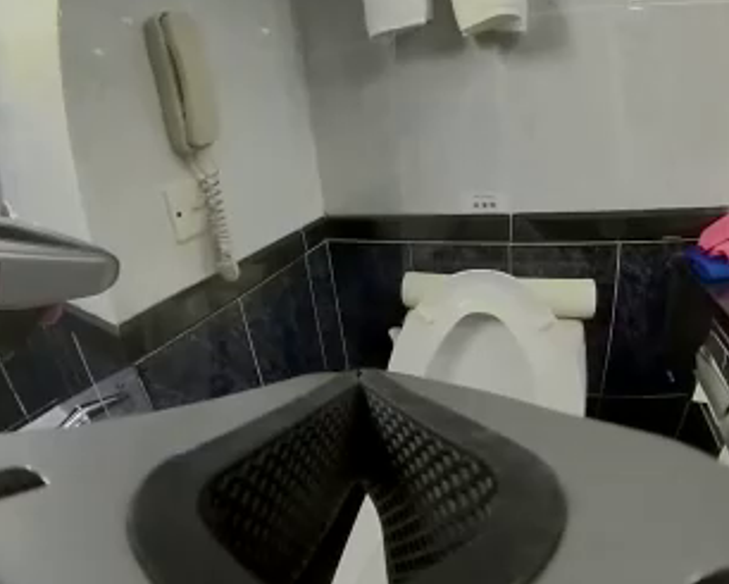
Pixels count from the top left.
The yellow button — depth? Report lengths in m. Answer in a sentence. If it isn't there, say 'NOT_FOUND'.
NOT_FOUND
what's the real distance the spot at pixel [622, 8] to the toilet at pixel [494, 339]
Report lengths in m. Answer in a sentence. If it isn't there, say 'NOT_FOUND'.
The segment joining the spot at pixel [622, 8] and the toilet at pixel [494, 339] has a length of 0.666 m.
